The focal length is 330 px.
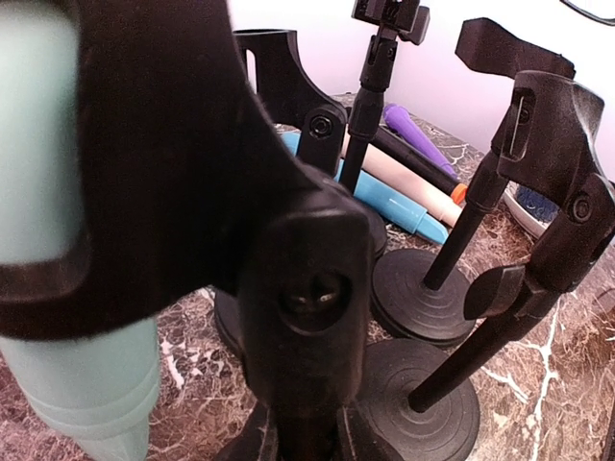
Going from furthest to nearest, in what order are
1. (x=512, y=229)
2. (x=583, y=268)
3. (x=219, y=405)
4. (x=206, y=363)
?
(x=512, y=229) → (x=206, y=363) → (x=219, y=405) → (x=583, y=268)

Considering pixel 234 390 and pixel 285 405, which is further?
pixel 234 390

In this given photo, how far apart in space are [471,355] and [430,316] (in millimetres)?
114

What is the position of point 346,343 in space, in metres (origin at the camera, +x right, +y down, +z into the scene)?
(0.009, 0.022, 0.061)

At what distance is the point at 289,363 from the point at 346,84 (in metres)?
0.821

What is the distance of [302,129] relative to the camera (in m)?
0.150

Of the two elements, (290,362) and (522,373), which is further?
(522,373)

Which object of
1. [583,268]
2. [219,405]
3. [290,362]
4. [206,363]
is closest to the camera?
[290,362]

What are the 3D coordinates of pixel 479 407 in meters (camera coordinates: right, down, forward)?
(0.139, 0.135, 0.203)

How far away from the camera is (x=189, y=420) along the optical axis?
0.577ft

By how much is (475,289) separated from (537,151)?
56 millimetres

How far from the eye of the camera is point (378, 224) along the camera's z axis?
0.331 m

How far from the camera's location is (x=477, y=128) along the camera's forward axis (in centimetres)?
67.2

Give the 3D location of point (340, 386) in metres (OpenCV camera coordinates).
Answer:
(0.009, 0.034, 0.067)

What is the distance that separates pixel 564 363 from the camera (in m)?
0.236

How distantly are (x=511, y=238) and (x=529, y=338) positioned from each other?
6.66 inches

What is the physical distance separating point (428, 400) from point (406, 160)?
35.1 centimetres

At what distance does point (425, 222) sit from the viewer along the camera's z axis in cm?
33.8

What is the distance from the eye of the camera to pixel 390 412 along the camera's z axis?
179 mm

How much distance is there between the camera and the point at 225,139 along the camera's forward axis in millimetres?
45

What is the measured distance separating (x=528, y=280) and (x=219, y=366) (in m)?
0.191

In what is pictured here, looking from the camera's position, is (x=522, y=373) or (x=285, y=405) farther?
(x=522, y=373)

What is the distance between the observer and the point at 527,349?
24.8cm
